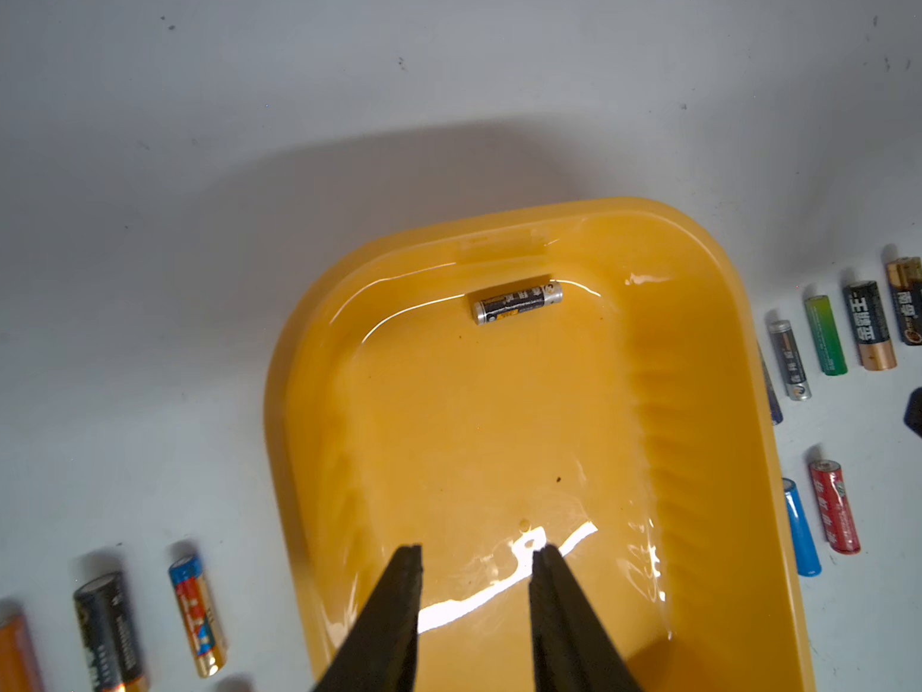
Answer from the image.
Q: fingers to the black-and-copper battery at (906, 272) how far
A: approximately 30.2 cm
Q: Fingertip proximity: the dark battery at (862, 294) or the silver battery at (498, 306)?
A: the silver battery
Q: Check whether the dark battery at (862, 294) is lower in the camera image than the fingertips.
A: no
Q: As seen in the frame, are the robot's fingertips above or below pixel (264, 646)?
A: above
